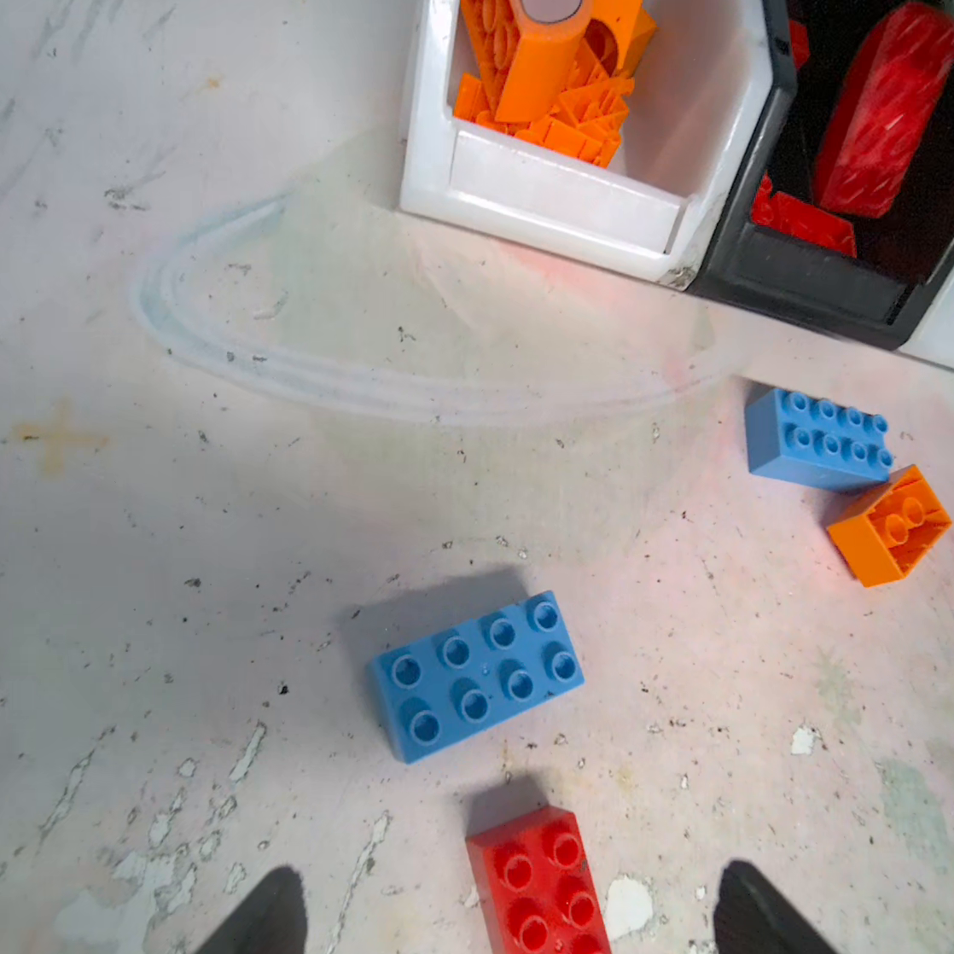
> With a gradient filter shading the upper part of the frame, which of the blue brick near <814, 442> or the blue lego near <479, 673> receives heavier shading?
the blue brick
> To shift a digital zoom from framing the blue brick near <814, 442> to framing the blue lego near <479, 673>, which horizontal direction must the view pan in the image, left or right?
left
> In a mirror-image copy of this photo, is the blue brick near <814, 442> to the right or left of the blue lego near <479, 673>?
left
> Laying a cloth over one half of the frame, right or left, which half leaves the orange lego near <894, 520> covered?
right
